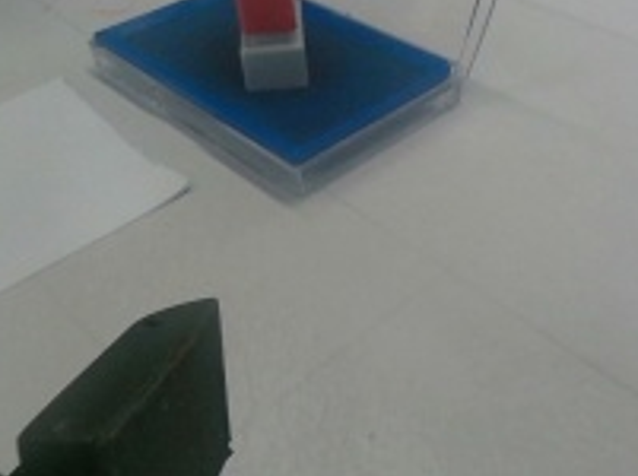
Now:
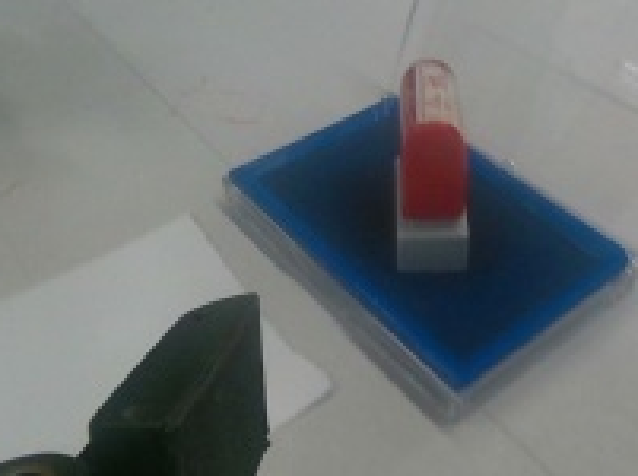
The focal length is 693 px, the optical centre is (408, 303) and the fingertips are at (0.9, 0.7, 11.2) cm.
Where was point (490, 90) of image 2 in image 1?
out of view
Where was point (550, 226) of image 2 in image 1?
[382, 51]
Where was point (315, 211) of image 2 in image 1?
[174, 58]
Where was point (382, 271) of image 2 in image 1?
[232, 91]
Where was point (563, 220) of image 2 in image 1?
[393, 46]
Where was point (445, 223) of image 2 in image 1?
[282, 37]
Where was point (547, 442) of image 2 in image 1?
[382, 209]
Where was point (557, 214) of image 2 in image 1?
[388, 42]
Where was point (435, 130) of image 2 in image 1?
out of view
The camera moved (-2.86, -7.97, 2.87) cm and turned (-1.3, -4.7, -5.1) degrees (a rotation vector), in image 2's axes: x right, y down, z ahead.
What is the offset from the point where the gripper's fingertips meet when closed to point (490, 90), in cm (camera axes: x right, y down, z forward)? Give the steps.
In image 1: out of view, so can't triangulate
Depth ≈ 30.1 cm
Right of the camera = (x − centre x) × depth / focal length = (490 − 408) × 30.1 / 693 = 3.6 cm
Down from the camera = (y − centre y) × depth / focal length = (90 − 303) × 30.1 / 693 = -9.3 cm
Offset = (right, down, depth) − fingertips = (3.6, -9.3, 30.1) − (0.9, 0.7, 11.2) = (2.7, -10.0, 18.9) cm
Is that point where the fingertips would close? no
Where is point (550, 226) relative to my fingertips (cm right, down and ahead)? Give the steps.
In image 1: (382, 51)
Lens distortion: small
Corrected for the turn = (382, 51) rotated by (1.3, 4.7, 5.1) degrees = (462, 34)
Disparity in y = 34 − 226 = -192 px
Pixels from centre = 34 − 303 = -269 px
Depth = (focal length × move down − pixels from centre × move ahead) / disparity = (693 × (-7.97) − (-269) × 2.87) / (-192) = (-5523.21 − (-772.03)) / (-192) = -4751.18 / (-192) = 24.7 cm
Right of the camera = (x − centre x) × depth / focal length = (550 − 408) × 24.7 / 693 = 5.1 cm
Down from the camera = (y − centre y) × depth / focal length = (226 − 303) × 24.7 / 693 = -2.7 cm
Offset = (right, down, depth) − fingertips = (5.1, -2.7, 24.7) − (0.9, 0.7, 11.2) = (4.2, -3.4, 13.5) cm
Is that point where the fingertips would close? no
